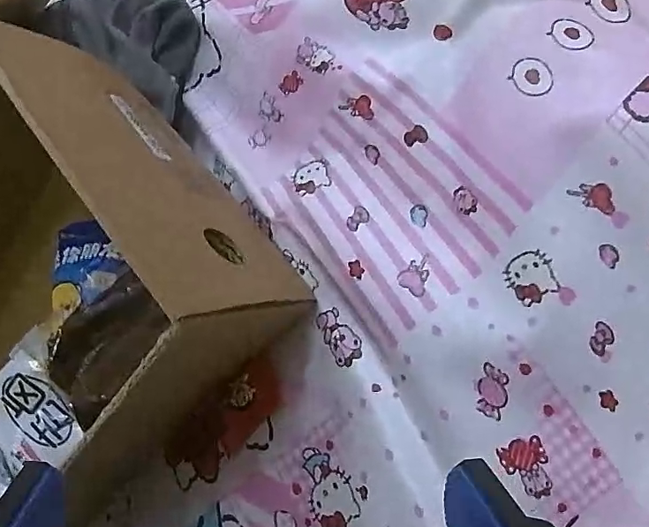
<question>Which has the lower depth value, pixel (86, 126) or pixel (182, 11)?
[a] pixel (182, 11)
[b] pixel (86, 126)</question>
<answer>b</answer>
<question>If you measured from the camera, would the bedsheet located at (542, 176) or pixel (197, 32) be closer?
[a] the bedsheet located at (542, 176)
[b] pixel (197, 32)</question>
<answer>a</answer>
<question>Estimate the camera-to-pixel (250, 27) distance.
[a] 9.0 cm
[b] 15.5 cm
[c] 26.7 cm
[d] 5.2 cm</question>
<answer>c</answer>
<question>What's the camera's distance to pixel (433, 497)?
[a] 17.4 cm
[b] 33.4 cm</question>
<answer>a</answer>
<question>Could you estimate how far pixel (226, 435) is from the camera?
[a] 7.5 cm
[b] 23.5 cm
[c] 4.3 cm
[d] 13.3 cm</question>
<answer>b</answer>
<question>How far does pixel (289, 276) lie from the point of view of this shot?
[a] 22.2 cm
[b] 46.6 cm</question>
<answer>a</answer>
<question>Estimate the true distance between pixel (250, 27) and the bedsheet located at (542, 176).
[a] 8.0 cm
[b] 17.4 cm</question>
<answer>b</answer>
